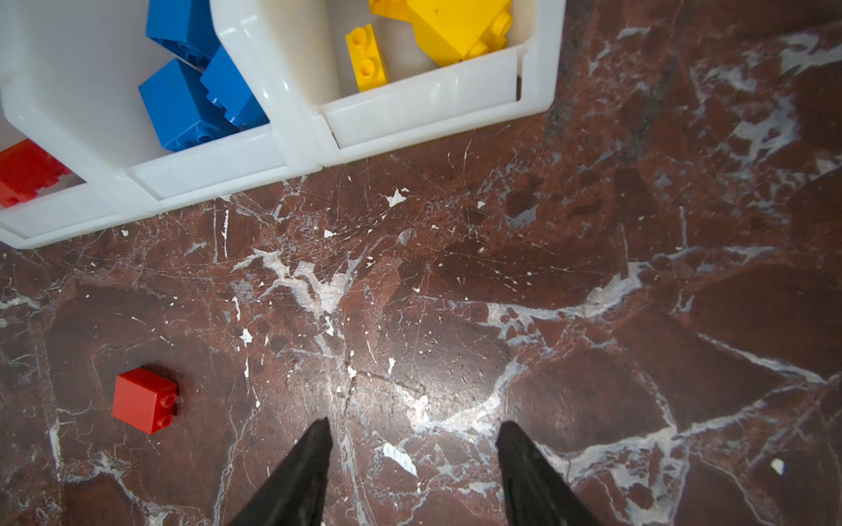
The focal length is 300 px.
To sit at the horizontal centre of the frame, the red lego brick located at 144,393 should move right.
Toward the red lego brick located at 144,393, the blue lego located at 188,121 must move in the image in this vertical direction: down.
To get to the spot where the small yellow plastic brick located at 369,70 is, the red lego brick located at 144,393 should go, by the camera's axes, 17.2 centimeters right, 18.5 centimeters up and 5.8 centimeters back.
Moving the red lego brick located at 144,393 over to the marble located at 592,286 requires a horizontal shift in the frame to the right.
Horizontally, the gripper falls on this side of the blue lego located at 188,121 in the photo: right
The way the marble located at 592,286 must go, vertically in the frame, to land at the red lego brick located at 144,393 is down.
